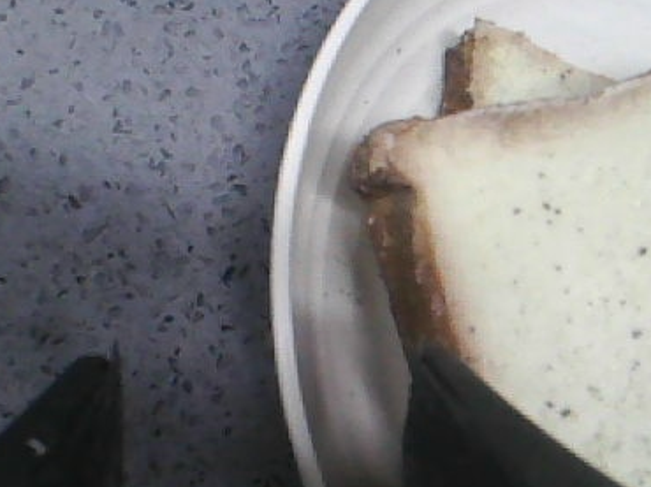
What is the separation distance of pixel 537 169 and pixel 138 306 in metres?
0.076

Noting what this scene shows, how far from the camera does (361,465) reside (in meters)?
0.166

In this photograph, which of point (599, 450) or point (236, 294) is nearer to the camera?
point (599, 450)

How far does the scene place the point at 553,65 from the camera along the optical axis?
0.612 ft

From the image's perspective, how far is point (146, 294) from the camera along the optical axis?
6.32 inches

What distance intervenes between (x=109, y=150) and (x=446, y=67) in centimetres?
7.6

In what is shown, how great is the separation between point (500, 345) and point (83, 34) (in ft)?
0.318

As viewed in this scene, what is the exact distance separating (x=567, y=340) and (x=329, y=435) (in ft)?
0.151

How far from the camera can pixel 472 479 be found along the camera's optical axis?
0.095 m

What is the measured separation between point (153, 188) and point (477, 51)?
2.85 inches

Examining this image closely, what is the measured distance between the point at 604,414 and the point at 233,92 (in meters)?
0.092

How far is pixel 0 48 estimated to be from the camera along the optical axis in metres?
0.157

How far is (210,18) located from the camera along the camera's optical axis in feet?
0.579

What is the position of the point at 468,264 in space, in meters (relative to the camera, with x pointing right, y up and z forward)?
(0.023, -0.003, 0.144)

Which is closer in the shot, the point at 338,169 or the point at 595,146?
the point at 595,146

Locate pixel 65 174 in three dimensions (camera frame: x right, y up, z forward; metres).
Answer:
(-0.048, 0.013, 0.158)

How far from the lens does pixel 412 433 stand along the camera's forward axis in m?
0.116

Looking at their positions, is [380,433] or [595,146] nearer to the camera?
[595,146]

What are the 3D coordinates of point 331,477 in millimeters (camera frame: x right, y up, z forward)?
(1, -39, 148)

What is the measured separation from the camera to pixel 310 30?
18.6 centimetres

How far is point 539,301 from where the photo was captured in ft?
0.483
